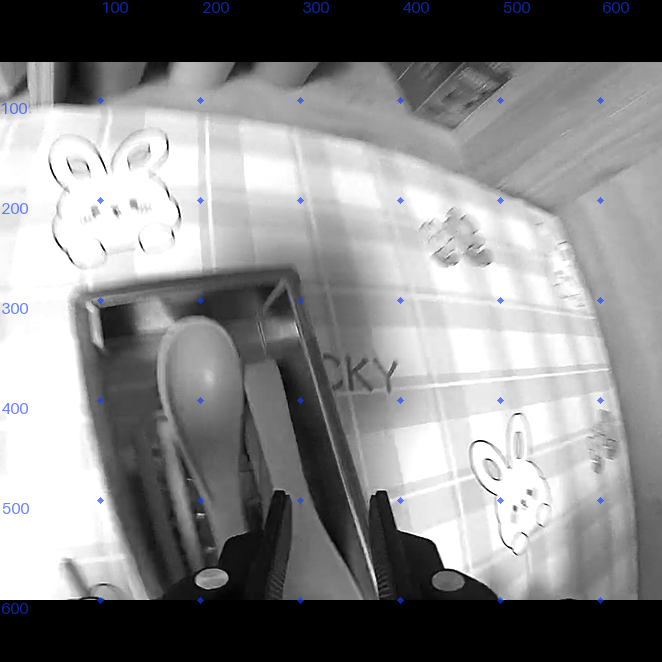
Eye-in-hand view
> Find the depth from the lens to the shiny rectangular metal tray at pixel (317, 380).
6.6 inches
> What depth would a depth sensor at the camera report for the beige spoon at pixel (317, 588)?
5.8 inches
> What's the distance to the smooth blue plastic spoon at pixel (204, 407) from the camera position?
6.5 inches
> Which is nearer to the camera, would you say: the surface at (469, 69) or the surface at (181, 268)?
the surface at (181, 268)
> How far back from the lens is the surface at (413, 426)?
9.1 inches
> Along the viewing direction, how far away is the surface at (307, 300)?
9.0 inches
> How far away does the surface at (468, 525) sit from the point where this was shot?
8.9 inches
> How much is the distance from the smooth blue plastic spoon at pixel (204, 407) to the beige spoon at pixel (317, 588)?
3.6 inches
